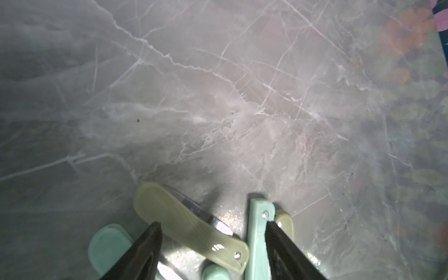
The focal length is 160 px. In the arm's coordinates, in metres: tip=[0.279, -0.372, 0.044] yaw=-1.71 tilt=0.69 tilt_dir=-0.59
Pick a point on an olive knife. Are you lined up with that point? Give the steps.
Olive knife: pixel (174, 216)
Going straight down, the gripper lands at: (203, 214)
Offset right in the picture ~ -0.022 m
Offset up in the picture ~ 0.002 m
Picture right, in the arm's axes = (cos(yaw), sin(yaw)) = (cos(-1.71), sin(-1.71)) = (-0.139, -0.990)
Picture up, in the arm's axes = (-sin(yaw), cos(yaw)) = (0.990, -0.139)
Move = offset right * picture right + offset up * picture up = -0.022 * (-0.139, -0.990) + 0.002 * (0.990, -0.139) = (0.005, 0.022) m
Goal = tip + move = (0.279, -0.372) + (0.005, 0.022) = (0.284, -0.350) m
Length of the move = sqrt(0.005**2 + 0.022**2) = 0.023 m
Lined up (within 0.02 m)? 0.023 >= 0.02, so no
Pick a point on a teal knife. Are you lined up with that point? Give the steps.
Teal knife: pixel (257, 232)
Going straight down, the gripper lands at: (203, 214)
Offset right in the picture ~ 0.045 m
Offset up in the picture ~ -0.017 m
Picture right, in the arm's axes = (cos(yaw), sin(yaw)) = (cos(-1.71), sin(-1.71)) = (-0.139, -0.990)
Picture up, in the arm's axes = (-sin(yaw), cos(yaw)) = (0.990, -0.139)
Move = offset right * picture right + offset up * picture up = 0.045 * (-0.139, -0.990) + (-0.017) * (0.990, -0.139) = (-0.023, -0.042) m
Goal = tip + move = (0.279, -0.372) + (-0.023, -0.042) = (0.256, -0.414) m
Length of the move = sqrt((-0.023)**2 + (-0.042)**2) = 0.048 m
Lined up (within 0.02 m)? 0.048 >= 0.02, so no
